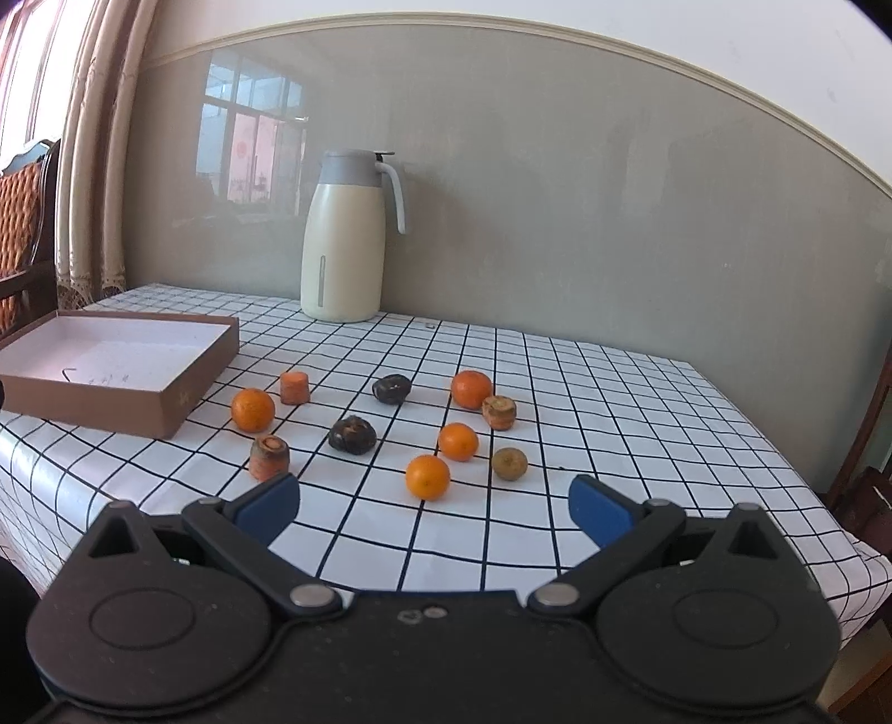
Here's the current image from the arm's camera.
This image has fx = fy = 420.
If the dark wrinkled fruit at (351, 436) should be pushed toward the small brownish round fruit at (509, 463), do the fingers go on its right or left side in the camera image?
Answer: Left.
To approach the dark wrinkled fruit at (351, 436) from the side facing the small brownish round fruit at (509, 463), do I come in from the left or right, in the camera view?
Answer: Right.
